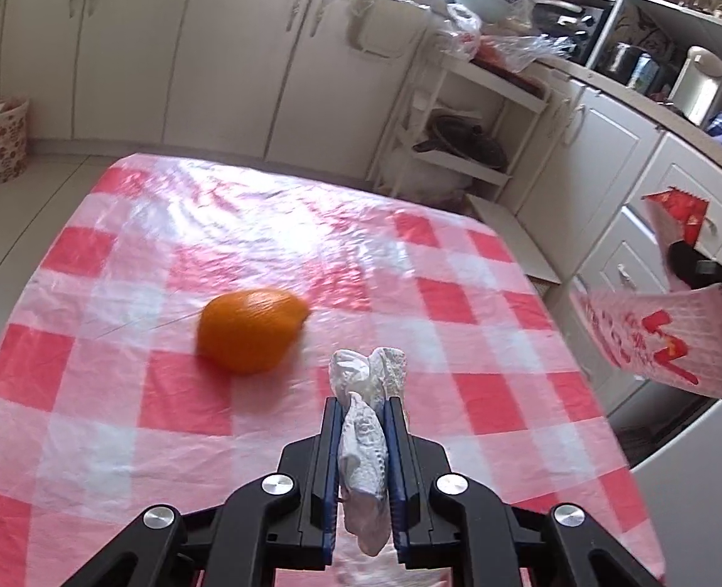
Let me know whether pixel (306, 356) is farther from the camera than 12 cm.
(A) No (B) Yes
B
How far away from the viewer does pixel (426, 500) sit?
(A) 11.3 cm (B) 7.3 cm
B
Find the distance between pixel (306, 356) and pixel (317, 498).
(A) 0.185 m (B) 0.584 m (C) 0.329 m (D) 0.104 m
A
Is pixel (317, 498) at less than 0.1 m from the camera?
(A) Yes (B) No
A
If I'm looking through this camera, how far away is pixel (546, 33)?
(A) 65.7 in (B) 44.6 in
B
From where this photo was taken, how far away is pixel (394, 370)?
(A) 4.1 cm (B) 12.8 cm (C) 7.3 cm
B
